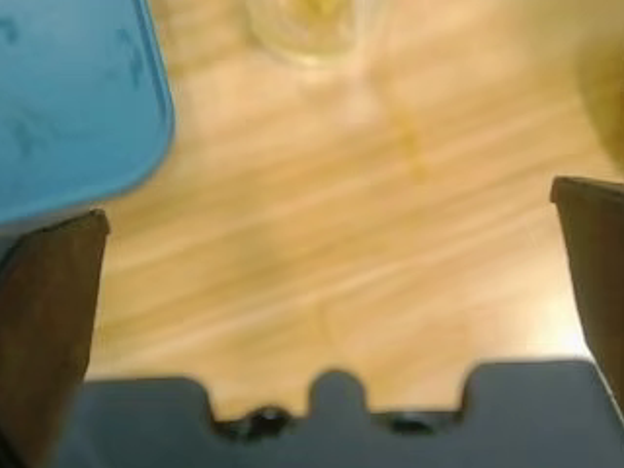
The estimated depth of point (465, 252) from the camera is 24.6 centimetres.
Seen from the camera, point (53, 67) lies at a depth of 26.5 centimetres.
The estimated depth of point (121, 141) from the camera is 25.7 centimetres.
